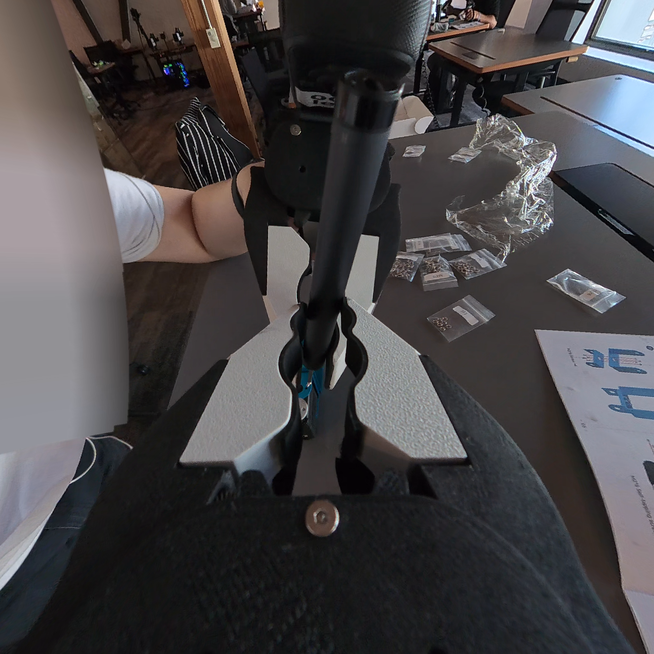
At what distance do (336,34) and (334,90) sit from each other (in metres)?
0.03

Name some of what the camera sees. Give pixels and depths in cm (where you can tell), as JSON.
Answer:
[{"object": "black screwdriver", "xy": [346, 212], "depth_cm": 9.5}, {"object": "bracket", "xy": [316, 380]}]

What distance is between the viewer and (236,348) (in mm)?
334

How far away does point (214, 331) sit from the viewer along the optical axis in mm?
356

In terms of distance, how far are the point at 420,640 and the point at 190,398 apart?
0.231ft

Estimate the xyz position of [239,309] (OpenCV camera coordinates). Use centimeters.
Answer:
(-11.9, -2.4, 37.5)

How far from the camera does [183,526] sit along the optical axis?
0.05 metres

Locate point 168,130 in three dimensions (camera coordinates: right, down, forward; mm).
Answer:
(-2687, -3315, 4641)

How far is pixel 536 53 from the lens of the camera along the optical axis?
1.98 meters

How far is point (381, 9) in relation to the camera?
2.89 inches

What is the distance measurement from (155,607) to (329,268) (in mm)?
103

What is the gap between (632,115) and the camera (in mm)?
1377

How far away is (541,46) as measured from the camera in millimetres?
2104

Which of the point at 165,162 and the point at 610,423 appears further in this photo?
the point at 165,162

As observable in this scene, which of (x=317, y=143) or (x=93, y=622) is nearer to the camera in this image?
(x=93, y=622)

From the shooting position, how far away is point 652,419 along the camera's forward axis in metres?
0.22

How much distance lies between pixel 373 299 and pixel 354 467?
15.2 centimetres

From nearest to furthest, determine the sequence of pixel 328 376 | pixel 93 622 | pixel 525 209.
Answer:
1. pixel 93 622
2. pixel 328 376
3. pixel 525 209
